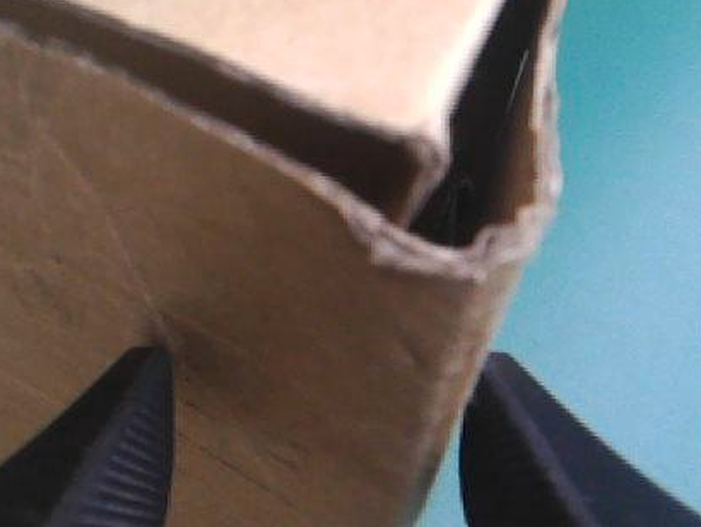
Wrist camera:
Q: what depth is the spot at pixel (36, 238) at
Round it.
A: The spot at pixel (36, 238) sits about 12 cm away.
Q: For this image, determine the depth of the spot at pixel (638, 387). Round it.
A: 28 cm from the camera.
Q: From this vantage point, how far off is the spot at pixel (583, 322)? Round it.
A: It's about 28 cm away.
